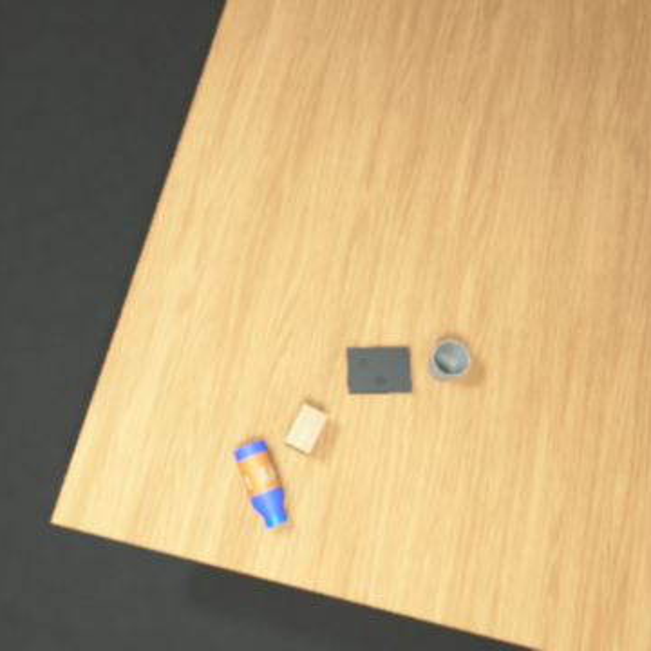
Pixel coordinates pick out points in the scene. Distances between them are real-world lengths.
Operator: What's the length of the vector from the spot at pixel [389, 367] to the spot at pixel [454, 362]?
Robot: about 0.10 meters
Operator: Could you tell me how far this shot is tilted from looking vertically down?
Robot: about 17 degrees
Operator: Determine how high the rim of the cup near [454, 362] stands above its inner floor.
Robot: about 0.05 meters
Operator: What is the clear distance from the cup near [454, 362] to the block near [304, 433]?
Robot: about 0.16 meters
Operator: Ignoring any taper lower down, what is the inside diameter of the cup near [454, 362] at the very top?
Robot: about 0.05 meters
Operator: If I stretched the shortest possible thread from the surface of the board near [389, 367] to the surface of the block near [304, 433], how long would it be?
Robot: about 0.05 meters
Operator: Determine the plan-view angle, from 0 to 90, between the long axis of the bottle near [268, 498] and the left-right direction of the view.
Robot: about 68 degrees
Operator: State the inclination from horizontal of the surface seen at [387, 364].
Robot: about 0 degrees
